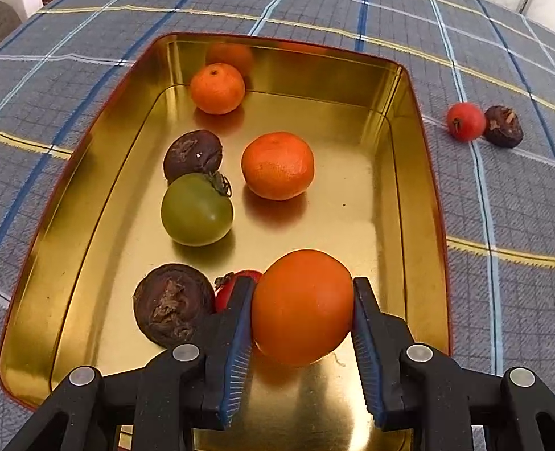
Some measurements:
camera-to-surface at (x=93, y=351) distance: 6 in
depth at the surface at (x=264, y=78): 9 in
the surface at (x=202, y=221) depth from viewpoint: 6 in
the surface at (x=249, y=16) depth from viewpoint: 13 in
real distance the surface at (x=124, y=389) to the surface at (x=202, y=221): 4 in
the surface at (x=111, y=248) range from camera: 7 in
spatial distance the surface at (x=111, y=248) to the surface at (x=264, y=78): 6 in
